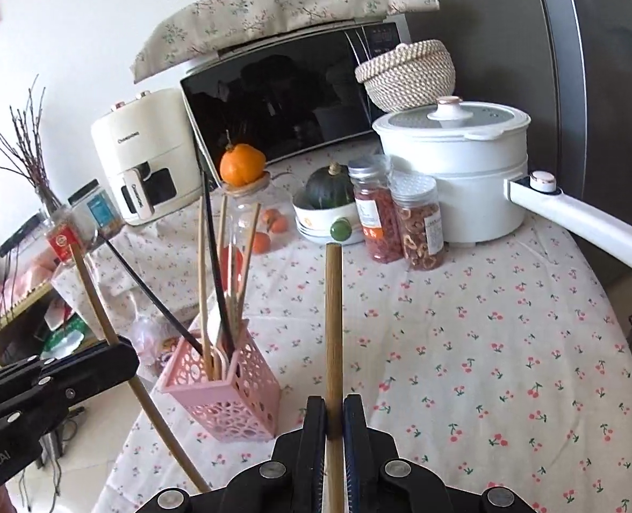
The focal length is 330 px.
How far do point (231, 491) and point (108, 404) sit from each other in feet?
3.551

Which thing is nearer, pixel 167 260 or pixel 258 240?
pixel 258 240

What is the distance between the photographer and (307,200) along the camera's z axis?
554 millimetres

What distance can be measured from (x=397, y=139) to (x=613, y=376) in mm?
378

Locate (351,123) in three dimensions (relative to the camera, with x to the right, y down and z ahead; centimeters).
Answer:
(7.0, -28.6, 66.6)

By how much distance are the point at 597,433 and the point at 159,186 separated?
83.9cm

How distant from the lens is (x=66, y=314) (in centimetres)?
77.5

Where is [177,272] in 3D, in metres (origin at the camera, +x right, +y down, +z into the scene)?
(-0.334, 0.028, 0.749)

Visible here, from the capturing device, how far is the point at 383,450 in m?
0.082

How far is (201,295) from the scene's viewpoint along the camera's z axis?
29.7cm

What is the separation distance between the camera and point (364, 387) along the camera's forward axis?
31.1cm

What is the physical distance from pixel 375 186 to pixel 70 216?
2.397 feet

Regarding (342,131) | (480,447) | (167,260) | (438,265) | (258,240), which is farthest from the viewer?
(167,260)

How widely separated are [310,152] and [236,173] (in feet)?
0.766

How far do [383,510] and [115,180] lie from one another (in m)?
0.814

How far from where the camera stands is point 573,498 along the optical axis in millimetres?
144

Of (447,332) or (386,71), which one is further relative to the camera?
(386,71)

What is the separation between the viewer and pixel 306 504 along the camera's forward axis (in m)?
0.062

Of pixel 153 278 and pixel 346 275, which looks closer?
pixel 346 275

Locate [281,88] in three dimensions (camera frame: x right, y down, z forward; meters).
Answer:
(-0.071, -0.339, 0.599)

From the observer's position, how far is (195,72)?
0.541 meters

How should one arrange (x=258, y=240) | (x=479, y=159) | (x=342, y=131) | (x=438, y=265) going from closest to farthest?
(x=479, y=159) < (x=438, y=265) < (x=258, y=240) < (x=342, y=131)

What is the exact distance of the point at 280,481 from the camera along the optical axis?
0.067 meters
